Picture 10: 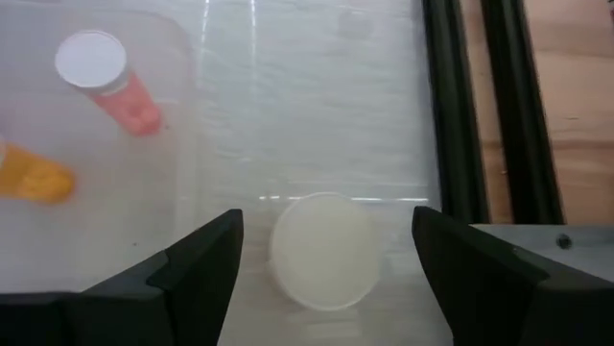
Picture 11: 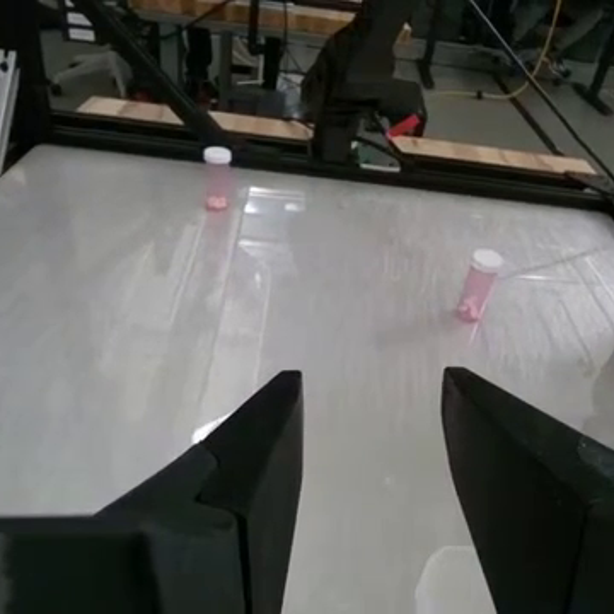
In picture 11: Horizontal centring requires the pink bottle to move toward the left.
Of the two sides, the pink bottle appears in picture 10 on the left.
